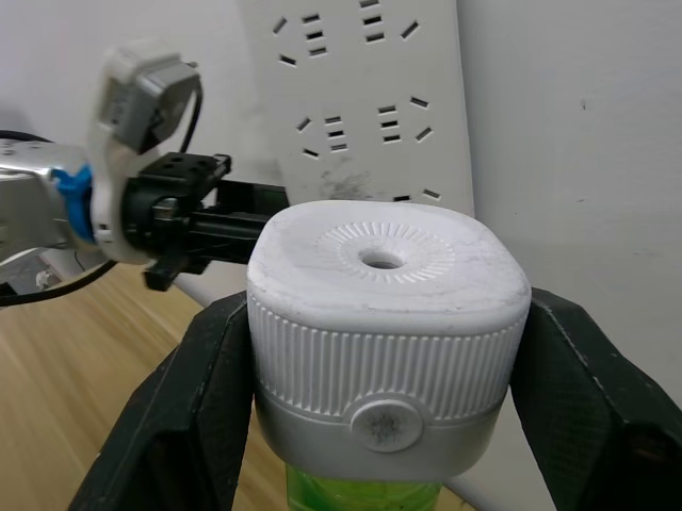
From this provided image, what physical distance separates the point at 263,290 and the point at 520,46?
0.568 ft

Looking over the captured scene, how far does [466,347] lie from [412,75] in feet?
0.472

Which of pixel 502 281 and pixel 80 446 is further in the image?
pixel 80 446

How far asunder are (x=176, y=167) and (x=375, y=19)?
12.3 cm

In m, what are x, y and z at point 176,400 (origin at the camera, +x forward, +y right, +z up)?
(0.061, -0.024, -0.021)

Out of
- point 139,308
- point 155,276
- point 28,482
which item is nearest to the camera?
point 155,276

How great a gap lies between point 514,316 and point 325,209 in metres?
0.057

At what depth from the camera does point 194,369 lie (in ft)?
0.214

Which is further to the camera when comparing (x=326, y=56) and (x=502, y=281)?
(x=326, y=56)

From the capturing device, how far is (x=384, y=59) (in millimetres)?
177

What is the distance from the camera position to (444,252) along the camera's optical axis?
0.091 m

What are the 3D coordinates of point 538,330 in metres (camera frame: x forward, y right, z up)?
(0.080, 0.038, -0.014)

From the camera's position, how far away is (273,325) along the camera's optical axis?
7.1 centimetres

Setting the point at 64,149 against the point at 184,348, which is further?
the point at 64,149

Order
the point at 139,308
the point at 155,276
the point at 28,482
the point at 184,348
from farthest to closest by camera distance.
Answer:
the point at 139,308 > the point at 28,482 > the point at 155,276 > the point at 184,348

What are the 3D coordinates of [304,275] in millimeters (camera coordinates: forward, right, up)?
(75, -7, -3)

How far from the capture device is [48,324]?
1.687 ft

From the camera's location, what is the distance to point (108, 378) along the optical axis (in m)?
0.445

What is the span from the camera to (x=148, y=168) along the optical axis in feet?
0.695

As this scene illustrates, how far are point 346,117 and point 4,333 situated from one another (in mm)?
538

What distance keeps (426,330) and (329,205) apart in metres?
0.056

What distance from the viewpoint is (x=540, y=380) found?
0.077m

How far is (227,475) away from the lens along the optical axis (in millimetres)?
70
